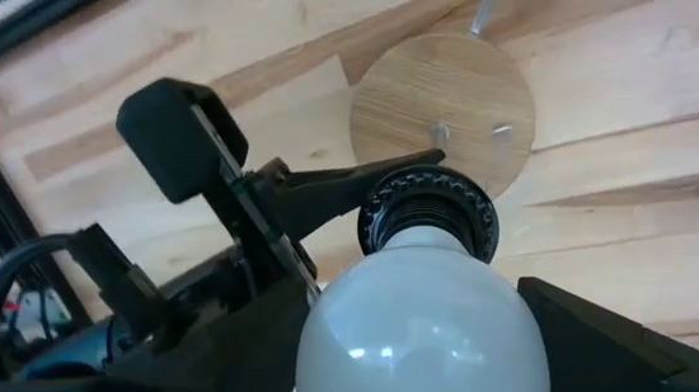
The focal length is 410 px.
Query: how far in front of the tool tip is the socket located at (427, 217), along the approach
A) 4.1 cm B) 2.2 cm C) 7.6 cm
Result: A
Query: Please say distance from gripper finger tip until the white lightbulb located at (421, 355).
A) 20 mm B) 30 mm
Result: B
